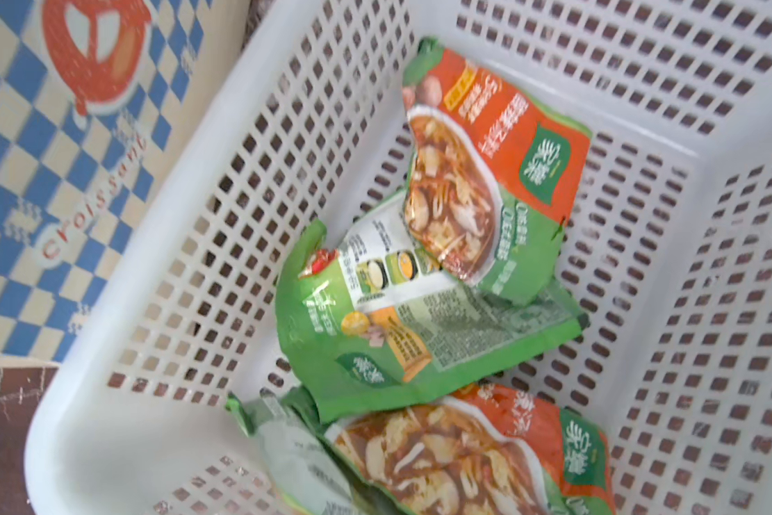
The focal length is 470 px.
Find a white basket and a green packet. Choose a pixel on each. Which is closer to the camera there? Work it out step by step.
White basket: pixel (764, 62), depth ~ 23.3 cm
Green packet: pixel (388, 334), depth ~ 26.0 cm
Comparison: 23.3 < 26.0
Closer to the camera: white basket
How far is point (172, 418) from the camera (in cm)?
23.8
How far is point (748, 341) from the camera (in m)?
0.20
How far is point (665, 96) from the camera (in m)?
0.27
